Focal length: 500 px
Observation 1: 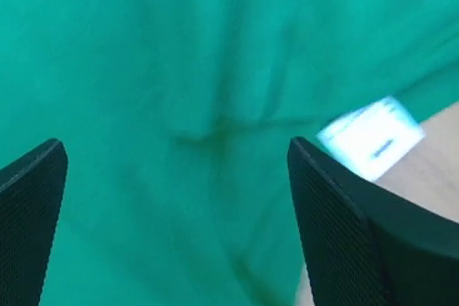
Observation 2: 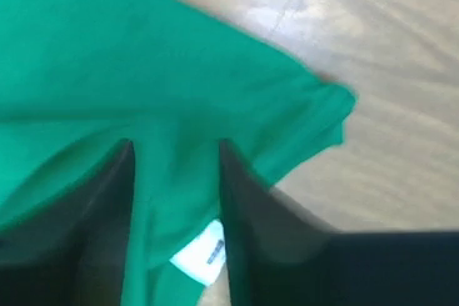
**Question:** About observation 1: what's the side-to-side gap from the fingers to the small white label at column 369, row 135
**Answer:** Right 8.5 cm.

